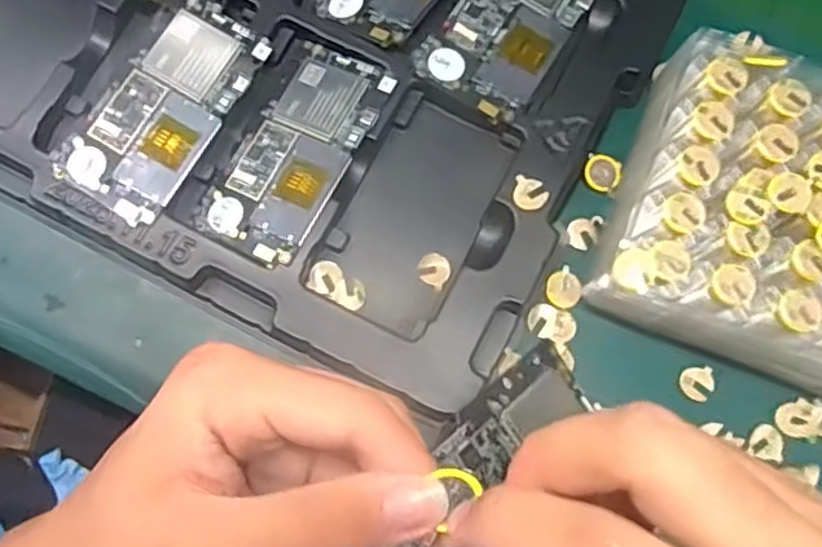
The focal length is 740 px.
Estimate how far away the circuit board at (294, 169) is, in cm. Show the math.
Endpoints: (359, 56), (240, 251)
True span: about 12.4 cm
Span in the image = sqrt((359 - 240)^2 + (251 - 56)^2) = 228 px
Depth = focal length * true span / span in the image = 740 * 12.4 / 228 = 40.2 cm
